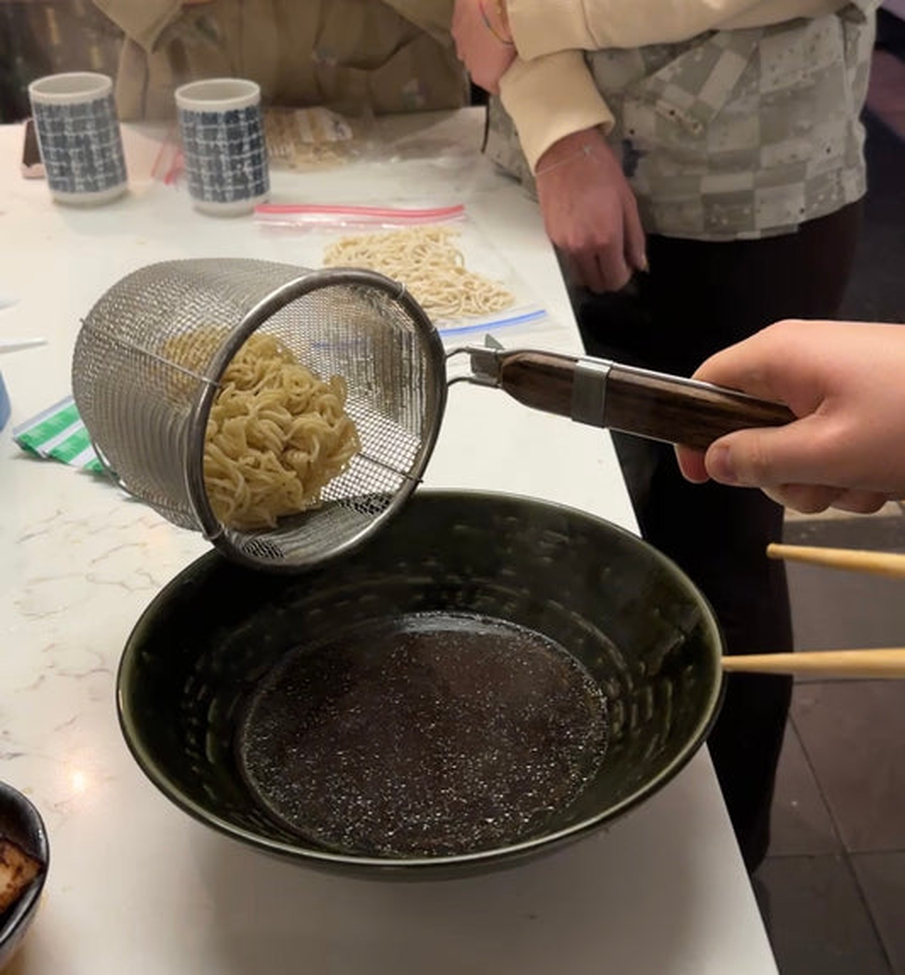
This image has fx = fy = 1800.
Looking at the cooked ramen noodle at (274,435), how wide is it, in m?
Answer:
Approximately 0.076 m.
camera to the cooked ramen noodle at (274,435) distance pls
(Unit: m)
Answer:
About 0.748 m from the camera.
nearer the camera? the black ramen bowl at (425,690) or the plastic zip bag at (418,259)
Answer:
The black ramen bowl.
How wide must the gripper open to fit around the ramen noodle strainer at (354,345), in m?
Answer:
My estimate is 0.121 m.
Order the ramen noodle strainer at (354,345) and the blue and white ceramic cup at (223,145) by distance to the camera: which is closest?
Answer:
The closer one is the ramen noodle strainer.
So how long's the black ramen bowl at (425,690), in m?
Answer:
I'd guess 0.235 m.
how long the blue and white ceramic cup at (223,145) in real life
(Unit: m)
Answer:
That's around 0.081 m.
